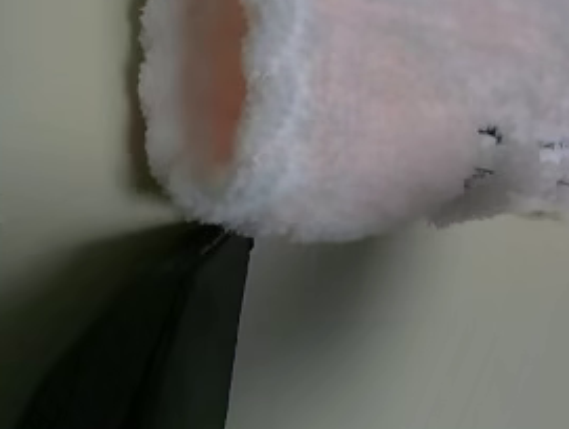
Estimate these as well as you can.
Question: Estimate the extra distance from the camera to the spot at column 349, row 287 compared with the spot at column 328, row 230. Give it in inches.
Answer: 1.0 inches

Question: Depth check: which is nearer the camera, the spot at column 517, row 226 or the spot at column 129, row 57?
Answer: The spot at column 129, row 57

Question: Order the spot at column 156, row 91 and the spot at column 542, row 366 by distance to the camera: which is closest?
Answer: The spot at column 156, row 91

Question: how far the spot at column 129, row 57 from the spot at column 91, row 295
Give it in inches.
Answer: 1.3 inches

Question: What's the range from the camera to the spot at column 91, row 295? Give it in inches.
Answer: 4.6 inches

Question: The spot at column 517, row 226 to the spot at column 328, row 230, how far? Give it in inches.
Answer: 3.3 inches

